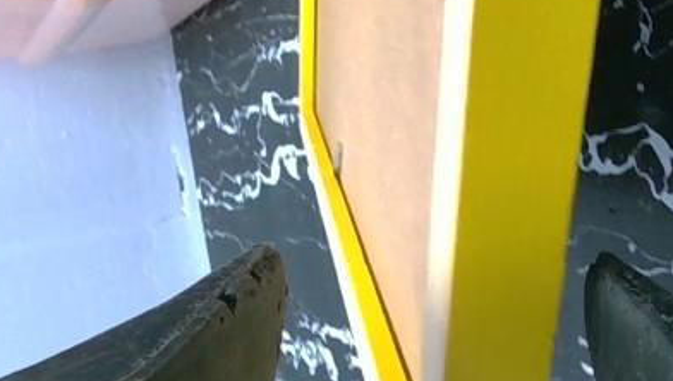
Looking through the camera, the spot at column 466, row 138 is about 11cm away.
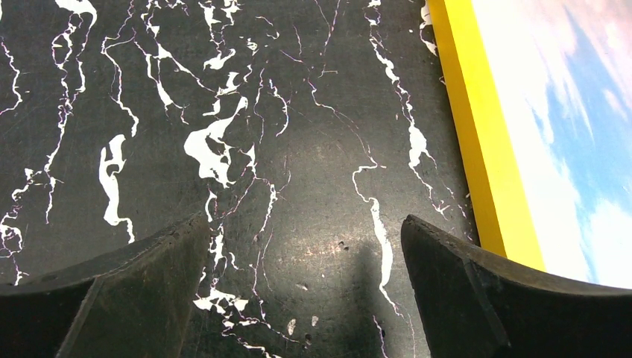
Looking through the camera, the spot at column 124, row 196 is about 17cm away.
